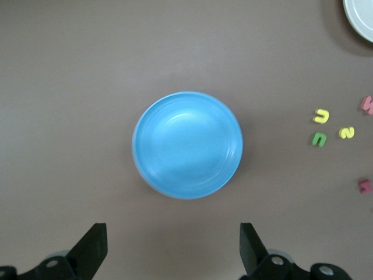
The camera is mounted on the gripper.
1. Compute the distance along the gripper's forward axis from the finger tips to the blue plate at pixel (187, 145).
I'd say 26.6 cm.
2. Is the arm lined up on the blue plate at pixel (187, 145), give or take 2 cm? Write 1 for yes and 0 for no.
0
